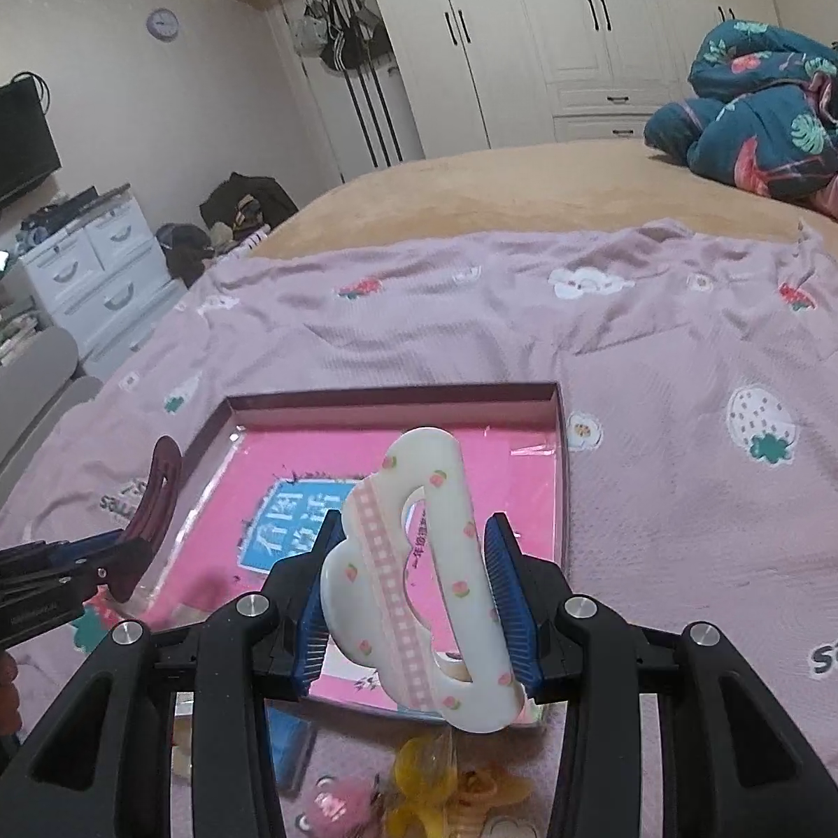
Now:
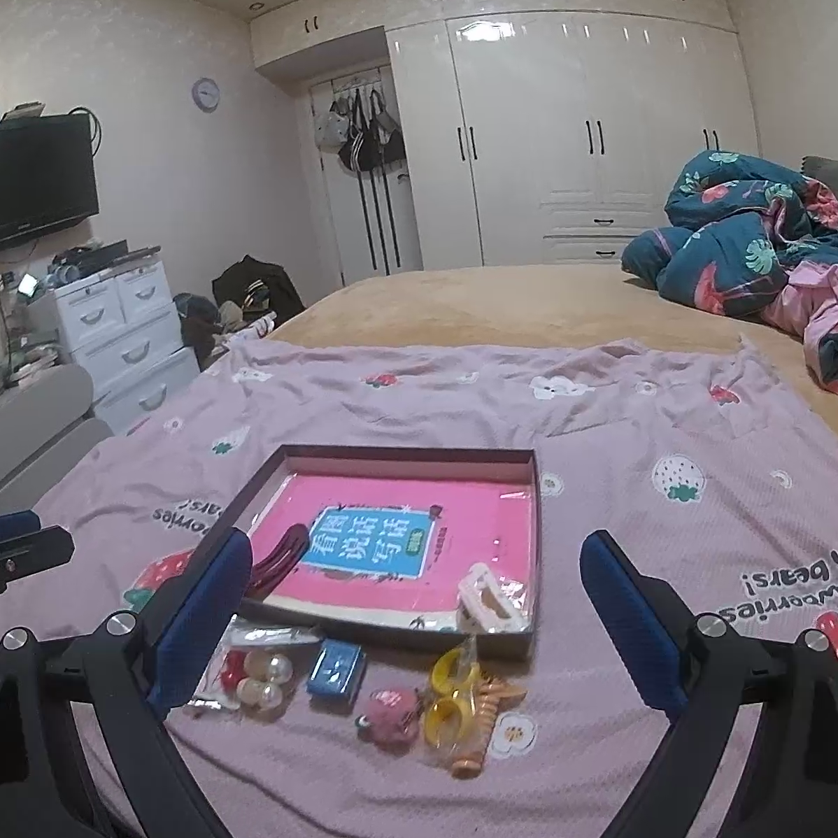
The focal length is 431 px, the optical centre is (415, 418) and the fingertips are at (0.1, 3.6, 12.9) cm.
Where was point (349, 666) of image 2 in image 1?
[288, 748]
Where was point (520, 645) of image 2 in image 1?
[522, 726]
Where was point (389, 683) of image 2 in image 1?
[345, 761]
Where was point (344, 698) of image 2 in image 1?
[285, 784]
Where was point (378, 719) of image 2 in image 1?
[319, 830]
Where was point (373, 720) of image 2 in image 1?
[315, 828]
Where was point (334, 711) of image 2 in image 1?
[277, 790]
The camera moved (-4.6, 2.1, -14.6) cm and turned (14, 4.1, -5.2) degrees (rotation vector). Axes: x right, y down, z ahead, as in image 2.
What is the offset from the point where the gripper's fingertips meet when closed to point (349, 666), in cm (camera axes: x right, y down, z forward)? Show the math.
In image 1: (288, 748)
Lens distortion: too large to triangulate
Depth by eye ~ 25.8 cm
Right of the camera ~ -4.6 cm
Down from the camera ~ 17.1 cm
From the fingertips = (right, down, depth) - fingertips = (-4.6, 17.1, 25.8) - (0.1, 3.6, 12.9) = (-4.7, 13.5, 12.9) cm
Between the fingers? no
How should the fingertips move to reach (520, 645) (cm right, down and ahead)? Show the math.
In image 1: (522, 726)
Lens distortion: too large to triangulate
Depth by eye ~ 26.3 cm
Right of the camera ~ 7.2 cm
Down from the camera ~ 15.8 cm
From the fingertips = (right, down, depth) - fingertips = (7.2, 15.8, 26.3) - (0.1, 3.6, 12.9) = (7.1, 12.2, 13.4) cm
Between the fingers? no
